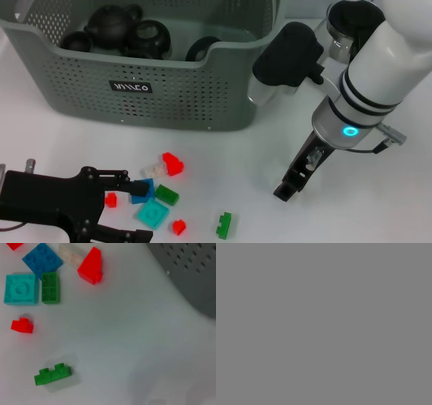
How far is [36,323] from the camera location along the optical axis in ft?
0.72

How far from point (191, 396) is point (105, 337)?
0.10 meters

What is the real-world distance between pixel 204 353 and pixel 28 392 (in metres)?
0.18

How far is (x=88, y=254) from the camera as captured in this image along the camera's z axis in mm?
215

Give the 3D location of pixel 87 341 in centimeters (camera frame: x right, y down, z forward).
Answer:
(-2.4, 1.7, 21.0)

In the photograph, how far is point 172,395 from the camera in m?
0.20

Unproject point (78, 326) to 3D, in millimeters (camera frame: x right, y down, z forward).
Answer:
(-33, 1, 215)

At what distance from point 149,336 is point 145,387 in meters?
0.05

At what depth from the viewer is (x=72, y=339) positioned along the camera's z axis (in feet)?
0.70

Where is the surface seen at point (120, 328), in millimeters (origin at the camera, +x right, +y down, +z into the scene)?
(11, 3, 211)

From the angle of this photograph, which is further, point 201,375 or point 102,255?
point 102,255

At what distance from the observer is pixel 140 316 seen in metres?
0.21

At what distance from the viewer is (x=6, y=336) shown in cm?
21.7

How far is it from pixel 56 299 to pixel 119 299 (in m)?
0.07

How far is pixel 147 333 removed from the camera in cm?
20.8

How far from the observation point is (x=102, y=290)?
0.22 metres

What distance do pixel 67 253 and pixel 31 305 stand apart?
0.224 ft

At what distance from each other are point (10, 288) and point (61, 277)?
0.05m

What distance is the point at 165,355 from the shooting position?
0.664ft
